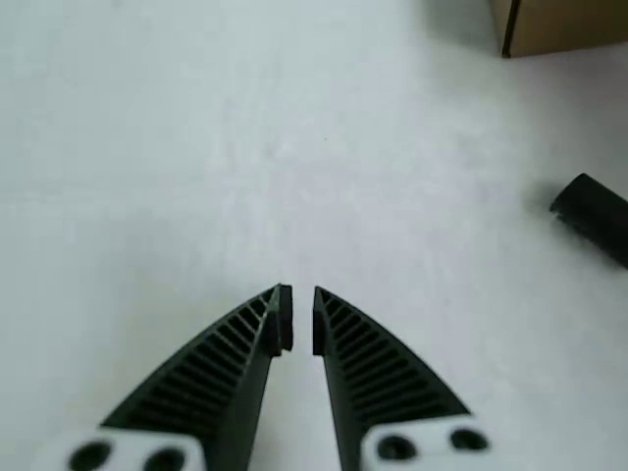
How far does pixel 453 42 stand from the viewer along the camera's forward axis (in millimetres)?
221

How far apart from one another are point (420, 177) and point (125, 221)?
0.143 m

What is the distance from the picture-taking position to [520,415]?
0.477ft

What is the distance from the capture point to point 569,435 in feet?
0.459

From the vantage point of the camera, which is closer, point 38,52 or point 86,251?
point 86,251

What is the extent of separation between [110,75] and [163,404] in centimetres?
24.5

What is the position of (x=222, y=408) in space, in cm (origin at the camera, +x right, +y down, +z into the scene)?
(-1.8, 3.4, 8.6)

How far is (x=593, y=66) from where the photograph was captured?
7.75 inches

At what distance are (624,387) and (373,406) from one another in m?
0.106

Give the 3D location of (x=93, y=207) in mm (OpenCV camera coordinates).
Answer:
(-113, -14, 227)

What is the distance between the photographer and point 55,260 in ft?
0.714

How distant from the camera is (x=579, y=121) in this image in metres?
0.187

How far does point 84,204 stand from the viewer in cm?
22.9

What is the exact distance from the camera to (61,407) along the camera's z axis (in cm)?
18.3

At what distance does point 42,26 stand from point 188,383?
32.6 cm

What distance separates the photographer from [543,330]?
0.508 ft

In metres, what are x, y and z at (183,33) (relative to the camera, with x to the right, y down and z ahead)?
(-0.081, -0.122, 0.271)

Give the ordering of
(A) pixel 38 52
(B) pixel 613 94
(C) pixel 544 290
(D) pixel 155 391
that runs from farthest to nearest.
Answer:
(A) pixel 38 52, (B) pixel 613 94, (C) pixel 544 290, (D) pixel 155 391

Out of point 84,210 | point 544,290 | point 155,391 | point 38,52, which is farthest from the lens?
point 38,52

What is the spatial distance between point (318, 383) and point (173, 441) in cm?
9.8

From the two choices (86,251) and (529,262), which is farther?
(86,251)

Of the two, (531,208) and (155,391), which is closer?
(155,391)

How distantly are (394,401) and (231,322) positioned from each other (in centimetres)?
4.8
